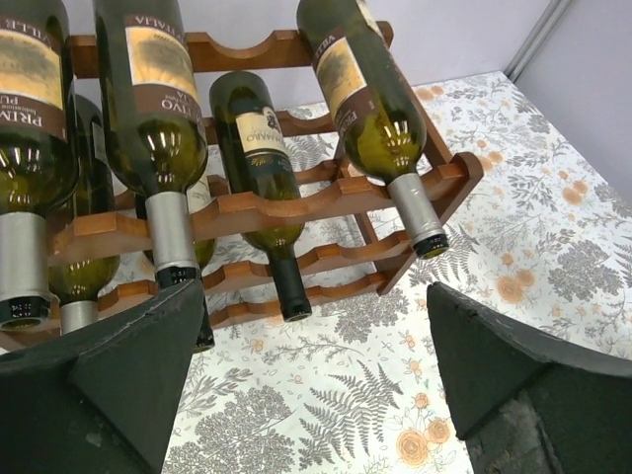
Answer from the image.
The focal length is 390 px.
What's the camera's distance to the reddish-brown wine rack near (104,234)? Maybe 0.259 m.
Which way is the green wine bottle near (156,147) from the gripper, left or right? Left, as far as I can tell.
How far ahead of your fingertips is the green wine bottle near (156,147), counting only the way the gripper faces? Still 0.143 m.
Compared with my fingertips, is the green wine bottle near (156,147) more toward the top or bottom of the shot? The green wine bottle near (156,147) is nearer the top of the shot than the fingertips.
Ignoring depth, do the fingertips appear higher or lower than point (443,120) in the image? In the image, the fingertips appear lower than point (443,120).
